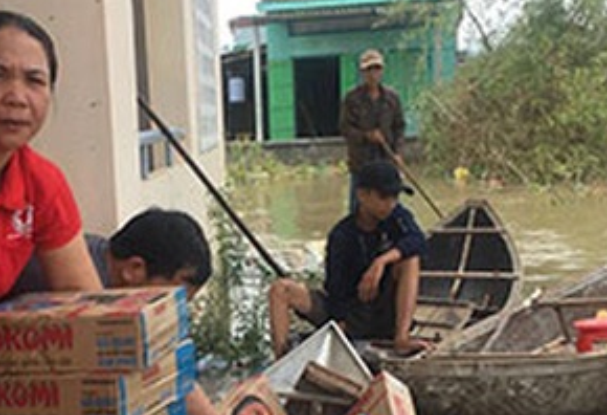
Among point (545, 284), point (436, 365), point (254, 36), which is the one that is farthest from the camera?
point (254, 36)

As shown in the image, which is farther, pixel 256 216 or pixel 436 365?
pixel 256 216

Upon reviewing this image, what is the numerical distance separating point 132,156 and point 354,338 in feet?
6.04

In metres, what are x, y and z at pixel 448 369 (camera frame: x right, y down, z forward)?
(0.66, 0.74, 4.52)

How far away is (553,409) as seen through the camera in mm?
4931

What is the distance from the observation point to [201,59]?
329 inches

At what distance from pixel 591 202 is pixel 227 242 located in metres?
9.64

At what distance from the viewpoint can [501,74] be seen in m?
16.1

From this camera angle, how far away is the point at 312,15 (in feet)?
59.7

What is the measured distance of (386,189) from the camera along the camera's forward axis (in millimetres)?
4910

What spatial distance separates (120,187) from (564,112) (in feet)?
42.7

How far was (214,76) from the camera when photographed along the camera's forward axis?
30.5 feet

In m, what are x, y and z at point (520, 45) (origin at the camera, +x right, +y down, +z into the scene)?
(3.36, -2.50, 16.24)

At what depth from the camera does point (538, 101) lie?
16.0 m

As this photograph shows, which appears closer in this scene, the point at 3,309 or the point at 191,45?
the point at 3,309

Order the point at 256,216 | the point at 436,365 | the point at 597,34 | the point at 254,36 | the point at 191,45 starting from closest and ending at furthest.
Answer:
the point at 436,365 → the point at 191,45 → the point at 256,216 → the point at 597,34 → the point at 254,36

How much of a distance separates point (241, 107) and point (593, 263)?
11.4 meters

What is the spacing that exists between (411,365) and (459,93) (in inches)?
488

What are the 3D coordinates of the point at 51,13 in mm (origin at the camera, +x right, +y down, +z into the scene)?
(-881, -672, 3460)

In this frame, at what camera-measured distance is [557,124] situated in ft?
52.0

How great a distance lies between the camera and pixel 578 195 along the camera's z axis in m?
15.1

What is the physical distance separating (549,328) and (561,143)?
10.1m

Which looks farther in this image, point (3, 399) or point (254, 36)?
point (254, 36)
